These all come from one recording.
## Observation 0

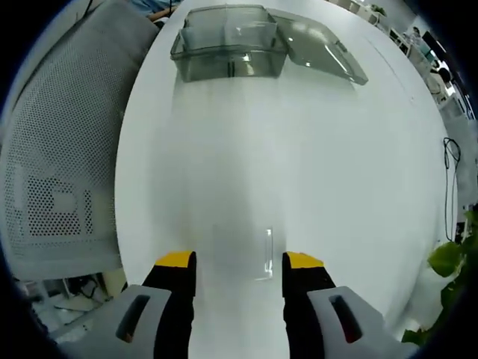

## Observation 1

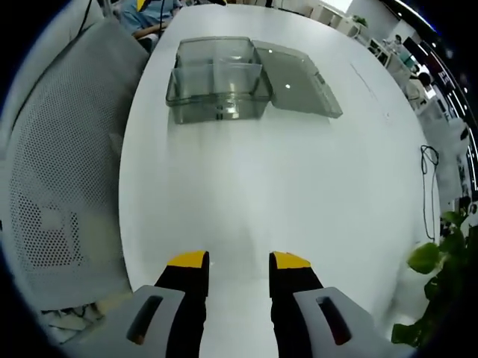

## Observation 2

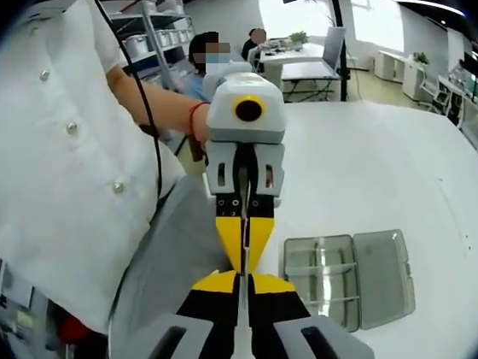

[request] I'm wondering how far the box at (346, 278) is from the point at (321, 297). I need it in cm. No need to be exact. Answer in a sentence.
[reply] Between the point at (321, 297) and the box at (346, 278), the distance is 5 centimeters.
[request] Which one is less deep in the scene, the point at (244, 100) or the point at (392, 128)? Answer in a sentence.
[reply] Between the point at (244, 100) and the point at (392, 128), the one more in the foreground is the point at (244, 100).
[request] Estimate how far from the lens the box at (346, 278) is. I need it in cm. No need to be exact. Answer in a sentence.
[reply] The box at (346, 278) lies at roughly 23 centimeters from the camera.
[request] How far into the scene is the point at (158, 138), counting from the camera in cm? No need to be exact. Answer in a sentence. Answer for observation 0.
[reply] Seen from the camera, the point at (158, 138) lies at a depth of 14 centimeters.
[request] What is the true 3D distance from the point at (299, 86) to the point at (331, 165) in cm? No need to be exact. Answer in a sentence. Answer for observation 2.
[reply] The point at (331, 165) lies at a distance from the point at (299, 86) of about 276 centimeters.
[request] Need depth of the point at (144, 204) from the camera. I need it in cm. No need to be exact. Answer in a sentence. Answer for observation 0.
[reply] The z-distance from the camera to the point at (144, 204) is 13 centimeters.
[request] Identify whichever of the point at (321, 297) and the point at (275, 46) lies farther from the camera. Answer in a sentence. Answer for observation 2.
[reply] Measured from the camera, the farther of the point at (321, 297) and the point at (275, 46) is the point at (275, 46).
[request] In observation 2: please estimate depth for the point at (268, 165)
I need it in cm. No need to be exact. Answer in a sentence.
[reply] The z-distance from the camera to the point at (268, 165) is 17 centimeters.
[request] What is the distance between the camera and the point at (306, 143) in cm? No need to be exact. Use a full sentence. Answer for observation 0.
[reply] The camera's distance to the point at (306, 143) comes out to 14 centimeters.
